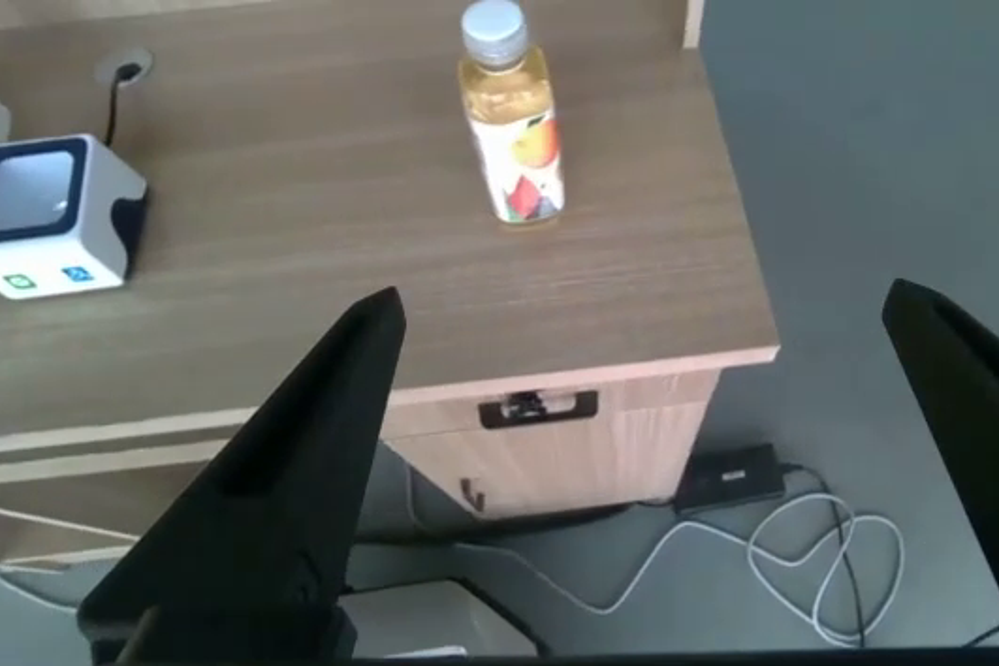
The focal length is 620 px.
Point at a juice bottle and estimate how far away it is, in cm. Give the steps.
Pixel: (508, 115)
Edges: (468, 117), (553, 103)
Span in the image = √((553 - 468)² + (117 - 103)²) = 86 px
Physical span ≈ 5.9 cm
Depth = focal length × physical span / span in the image = 620 × 5.9 / 86 = 42.5 cm
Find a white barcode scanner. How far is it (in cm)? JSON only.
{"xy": [47, 215], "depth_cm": 46.9}
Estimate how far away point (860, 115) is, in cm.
154.3
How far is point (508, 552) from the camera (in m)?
1.113
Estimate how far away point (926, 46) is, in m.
1.648
